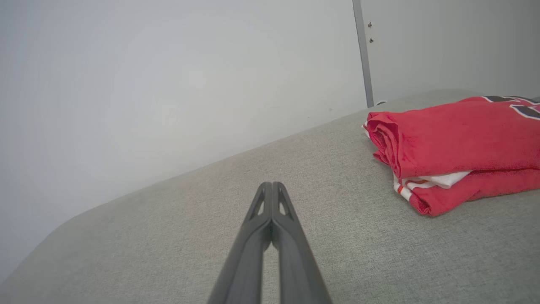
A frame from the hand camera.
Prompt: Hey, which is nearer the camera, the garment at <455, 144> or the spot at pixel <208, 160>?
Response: Closer: the garment at <455, 144>

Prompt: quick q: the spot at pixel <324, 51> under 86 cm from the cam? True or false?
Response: True.

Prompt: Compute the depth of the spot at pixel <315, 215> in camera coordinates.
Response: Maybe 23.3 cm.

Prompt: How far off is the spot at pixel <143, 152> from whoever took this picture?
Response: Approximately 60.4 cm.

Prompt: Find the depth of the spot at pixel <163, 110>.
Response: Close to 55.6 cm.

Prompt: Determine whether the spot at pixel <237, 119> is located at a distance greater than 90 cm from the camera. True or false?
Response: False.

